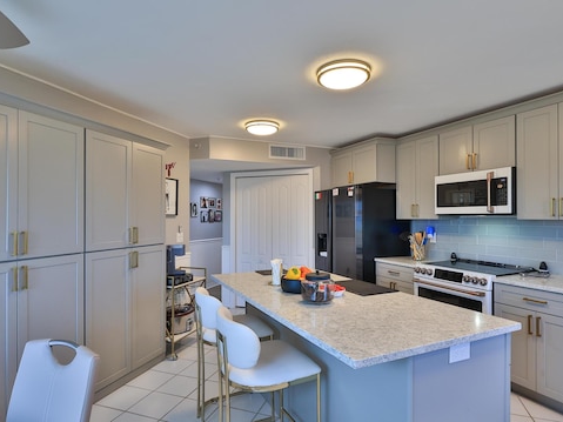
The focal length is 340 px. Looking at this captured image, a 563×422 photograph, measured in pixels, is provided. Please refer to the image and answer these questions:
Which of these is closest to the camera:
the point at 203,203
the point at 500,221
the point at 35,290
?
the point at 35,290

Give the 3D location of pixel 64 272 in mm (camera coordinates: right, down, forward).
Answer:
(-1468, 412, 2261)

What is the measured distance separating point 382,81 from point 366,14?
2.87 ft

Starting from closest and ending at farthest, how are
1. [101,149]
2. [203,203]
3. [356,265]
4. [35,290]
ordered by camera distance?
[35,290] < [101,149] < [356,265] < [203,203]

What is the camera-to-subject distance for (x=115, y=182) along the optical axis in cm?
266

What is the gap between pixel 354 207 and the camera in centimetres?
398

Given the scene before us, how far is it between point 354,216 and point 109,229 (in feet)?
8.42

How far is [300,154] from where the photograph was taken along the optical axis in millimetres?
4518

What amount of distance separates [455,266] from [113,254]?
2988 millimetres

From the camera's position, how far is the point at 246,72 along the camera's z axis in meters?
2.29

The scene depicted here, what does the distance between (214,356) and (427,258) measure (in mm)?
2597

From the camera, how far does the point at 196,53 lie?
2.02 metres

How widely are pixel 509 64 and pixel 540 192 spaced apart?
1.12 metres

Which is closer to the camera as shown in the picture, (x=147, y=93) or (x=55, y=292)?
(x=55, y=292)

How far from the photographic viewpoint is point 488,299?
2.77m

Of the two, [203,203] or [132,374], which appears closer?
[132,374]

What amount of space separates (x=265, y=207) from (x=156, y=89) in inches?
101

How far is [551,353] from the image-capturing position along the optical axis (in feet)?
8.04

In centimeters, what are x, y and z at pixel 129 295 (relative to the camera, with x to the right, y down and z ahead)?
(-126, 70, 279)

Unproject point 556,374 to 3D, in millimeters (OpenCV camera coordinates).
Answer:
(1896, 1128, 2428)

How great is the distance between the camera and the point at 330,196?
434 cm

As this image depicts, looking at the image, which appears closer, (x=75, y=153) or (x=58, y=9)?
(x=58, y=9)

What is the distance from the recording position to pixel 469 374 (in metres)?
1.48
